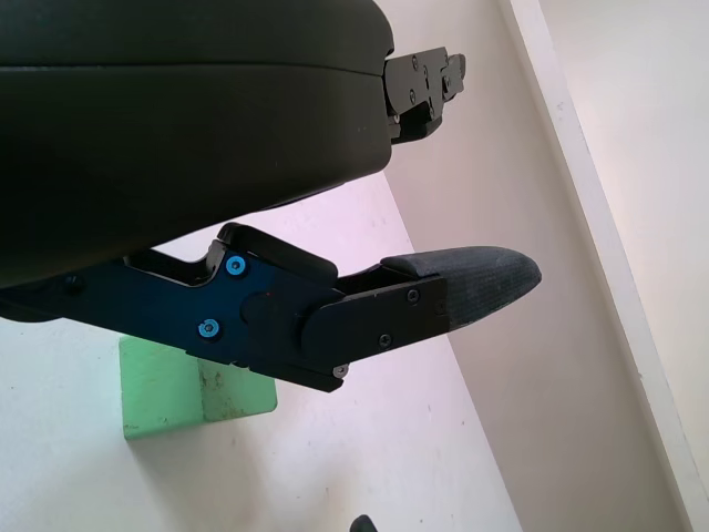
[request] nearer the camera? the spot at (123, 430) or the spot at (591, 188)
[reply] That's the spot at (123, 430).
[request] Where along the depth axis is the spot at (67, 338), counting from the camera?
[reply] The depth is 0.175 m.
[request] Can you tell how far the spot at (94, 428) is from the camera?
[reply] The spot at (94, 428) sits about 0.172 m away.
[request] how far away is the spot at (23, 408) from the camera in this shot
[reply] Around 0.155 m.
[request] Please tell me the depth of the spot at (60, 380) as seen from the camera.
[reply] The spot at (60, 380) sits about 0.168 m away.
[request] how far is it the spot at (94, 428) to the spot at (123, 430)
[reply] About 0.011 m, straight-line.
